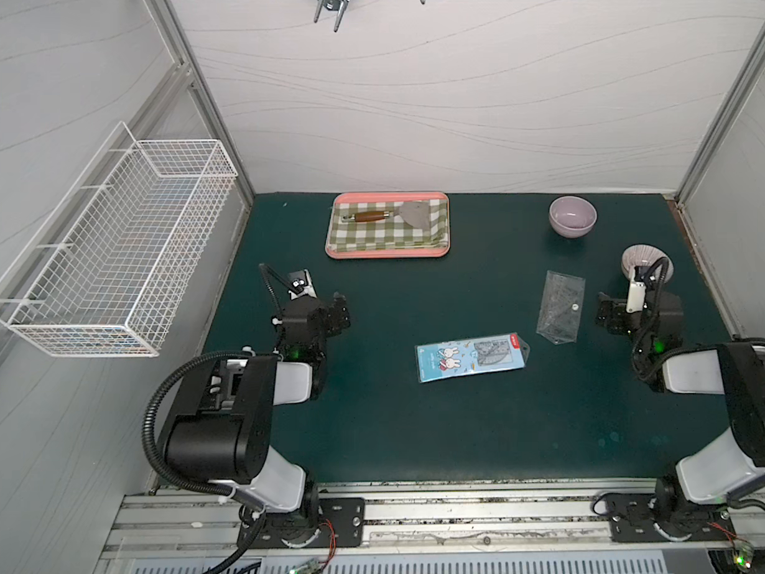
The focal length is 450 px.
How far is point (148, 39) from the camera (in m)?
0.890
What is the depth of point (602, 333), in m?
0.915
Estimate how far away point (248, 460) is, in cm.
44.7
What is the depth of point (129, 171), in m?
0.753
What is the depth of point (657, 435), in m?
0.843
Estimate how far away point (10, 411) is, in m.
0.578
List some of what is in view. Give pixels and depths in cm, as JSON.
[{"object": "white slotted vent strip", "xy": [328, 569], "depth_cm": 71.3}]
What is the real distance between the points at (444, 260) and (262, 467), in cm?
67.4
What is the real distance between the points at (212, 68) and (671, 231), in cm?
115.3
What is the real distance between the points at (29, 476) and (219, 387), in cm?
32.9
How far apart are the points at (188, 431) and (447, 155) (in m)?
0.849
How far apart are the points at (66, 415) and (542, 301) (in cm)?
85.9
